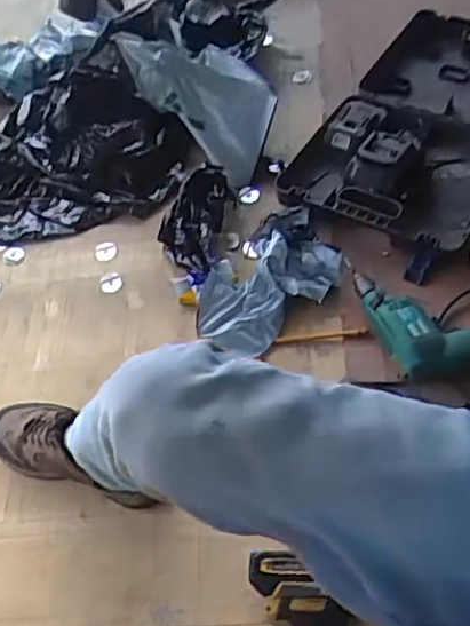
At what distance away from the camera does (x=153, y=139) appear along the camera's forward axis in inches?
48.53

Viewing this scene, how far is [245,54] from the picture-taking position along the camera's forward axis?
129.1 cm

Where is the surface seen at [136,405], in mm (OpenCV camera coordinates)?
(-62, 59, 445)

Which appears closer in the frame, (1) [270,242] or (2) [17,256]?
(1) [270,242]

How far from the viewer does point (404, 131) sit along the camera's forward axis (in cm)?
113.2

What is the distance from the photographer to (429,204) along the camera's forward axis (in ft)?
3.48

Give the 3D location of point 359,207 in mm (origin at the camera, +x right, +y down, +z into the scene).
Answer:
(191, -161, 1058)

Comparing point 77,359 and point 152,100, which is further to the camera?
point 152,100

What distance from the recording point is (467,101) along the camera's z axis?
1198mm

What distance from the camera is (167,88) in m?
1.15

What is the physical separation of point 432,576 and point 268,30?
1.21m

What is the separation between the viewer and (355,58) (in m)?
1.42

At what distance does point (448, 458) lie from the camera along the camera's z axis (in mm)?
440

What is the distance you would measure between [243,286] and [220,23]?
26.87 inches

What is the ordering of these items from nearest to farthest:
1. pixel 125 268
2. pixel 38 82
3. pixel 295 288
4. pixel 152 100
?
pixel 295 288, pixel 125 268, pixel 152 100, pixel 38 82

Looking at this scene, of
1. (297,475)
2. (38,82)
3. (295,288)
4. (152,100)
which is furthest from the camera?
(38,82)

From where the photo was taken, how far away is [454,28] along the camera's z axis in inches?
50.58

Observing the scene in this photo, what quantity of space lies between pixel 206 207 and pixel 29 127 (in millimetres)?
395

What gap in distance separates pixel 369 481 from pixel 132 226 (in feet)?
2.66

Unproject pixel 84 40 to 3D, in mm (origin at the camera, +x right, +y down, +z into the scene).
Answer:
(-291, -526, 1367)

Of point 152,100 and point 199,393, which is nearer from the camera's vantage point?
point 199,393

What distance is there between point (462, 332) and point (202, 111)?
552mm
